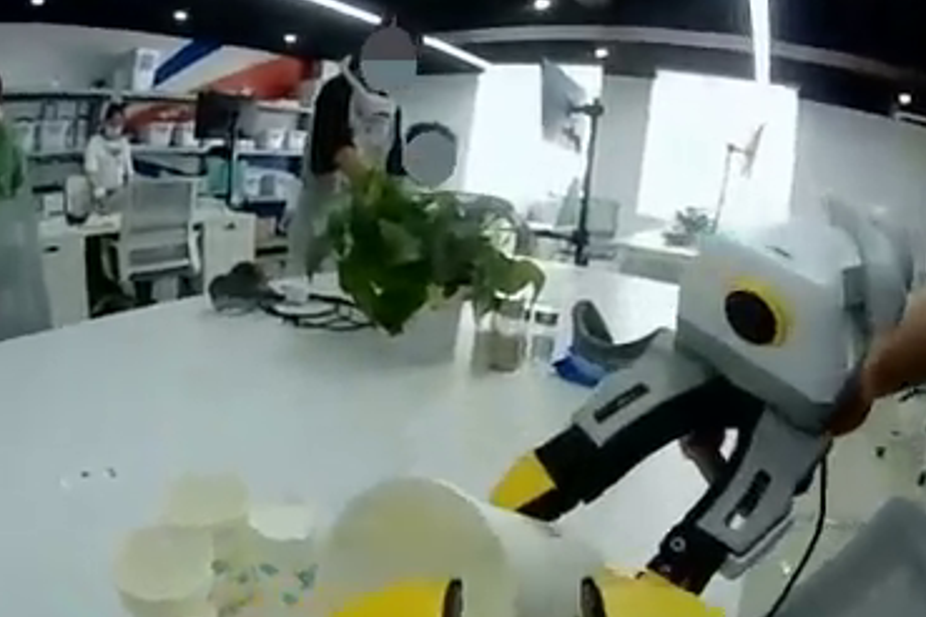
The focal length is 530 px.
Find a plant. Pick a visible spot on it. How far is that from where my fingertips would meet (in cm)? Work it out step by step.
Where the fingertips would meet: pixel (510, 533), depth ~ 12.4 cm
Plant: pixel (412, 249), depth ~ 77.8 cm
Ahead = object depth - fingertip depth = 77.8 - 12.4 = 65.4 cm
Right of the fingertips ~ -15.8 cm
Down from the fingertips ~ -16.9 cm
Straight-line distance = sqrt(ahead**2 + right**2 + down**2) = sqrt(65.4**2 + (-15.8)**2 + (-16.9)**2) = 69.4 cm
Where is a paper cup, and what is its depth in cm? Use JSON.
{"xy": [166, 563], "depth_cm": 24.7}
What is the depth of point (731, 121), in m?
5.046
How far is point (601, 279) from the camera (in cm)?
192.3
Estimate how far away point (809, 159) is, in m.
4.818
